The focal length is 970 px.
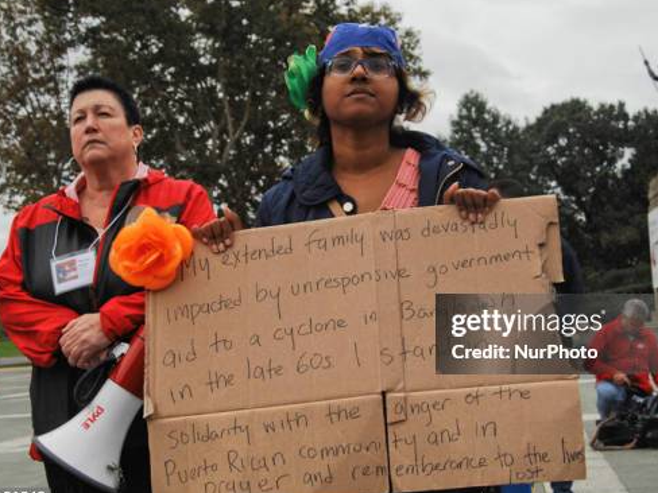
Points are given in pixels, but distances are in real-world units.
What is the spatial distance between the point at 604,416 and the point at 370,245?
19.5 ft

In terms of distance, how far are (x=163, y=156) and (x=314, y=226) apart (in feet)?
80.1

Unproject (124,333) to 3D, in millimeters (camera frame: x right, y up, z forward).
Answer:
(-598, -255, 2857)

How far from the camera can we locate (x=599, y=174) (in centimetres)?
6298

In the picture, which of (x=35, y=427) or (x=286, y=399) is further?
(x=35, y=427)

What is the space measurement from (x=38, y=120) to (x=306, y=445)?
2470 cm

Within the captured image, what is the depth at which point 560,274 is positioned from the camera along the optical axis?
2.37m

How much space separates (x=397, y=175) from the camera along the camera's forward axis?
269 cm

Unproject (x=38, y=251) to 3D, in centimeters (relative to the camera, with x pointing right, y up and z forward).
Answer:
(-92, -1, 308)

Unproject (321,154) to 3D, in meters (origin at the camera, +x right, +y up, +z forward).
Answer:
(-0.02, 0.27, 2.80)

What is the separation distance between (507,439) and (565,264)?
9.52 ft

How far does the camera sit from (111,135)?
3208 mm

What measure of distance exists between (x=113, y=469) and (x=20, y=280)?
0.71 m

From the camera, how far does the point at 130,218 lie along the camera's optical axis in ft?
9.84

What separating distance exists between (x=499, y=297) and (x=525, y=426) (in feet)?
1.05

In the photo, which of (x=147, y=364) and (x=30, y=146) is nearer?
(x=147, y=364)

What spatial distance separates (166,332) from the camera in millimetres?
2503

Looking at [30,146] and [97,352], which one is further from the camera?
[30,146]

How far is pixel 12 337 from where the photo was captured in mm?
3046

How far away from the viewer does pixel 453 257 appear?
2.41 metres

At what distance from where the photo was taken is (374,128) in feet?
8.90

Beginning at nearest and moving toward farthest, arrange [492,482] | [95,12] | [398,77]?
[492,482] < [398,77] < [95,12]

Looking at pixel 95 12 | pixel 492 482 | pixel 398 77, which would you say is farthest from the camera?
pixel 95 12
